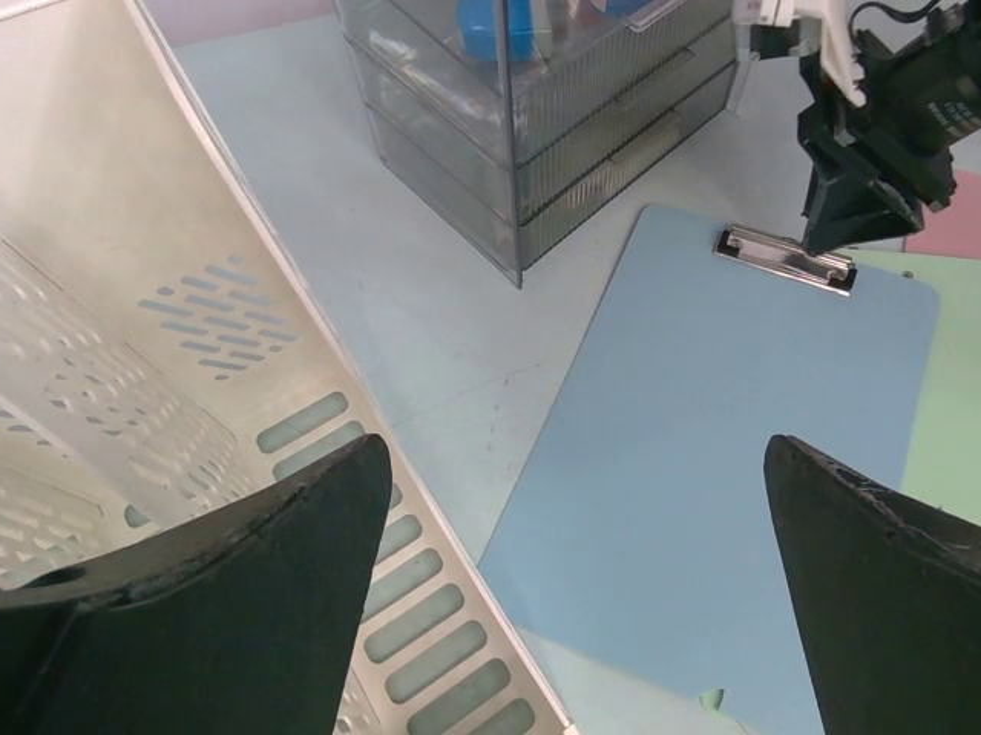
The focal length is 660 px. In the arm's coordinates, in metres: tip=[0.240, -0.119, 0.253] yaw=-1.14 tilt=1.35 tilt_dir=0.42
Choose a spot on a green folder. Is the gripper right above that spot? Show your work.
Green folder: pixel (980, 473)
Going straight down, the gripper lands at: (558, 598)
Offset right in the image ≈ 0.261 m
Offset up in the image ≈ 0.073 m
Image right, in the arm's axes = (cos(yaw), sin(yaw)) = (cos(-1.14), sin(-1.14)) = (0.418, -0.909)
Image up, in the arm's axes = (-sin(yaw), cos(yaw)) = (0.909, 0.418)
Move = offset right × image right + offset up × image up = 0.261 × (0.418, -0.909) + 0.073 × (0.909, 0.418) = (0.175, -0.207) m
Goal = tip + move = (0.240, -0.119) + (0.175, -0.207) = (0.415, -0.326) m
Length of the move = √(0.175² + (-0.207)²) = 0.271 m
Lined up (within 0.02 m)? 0.271 ≥ 0.02, so no
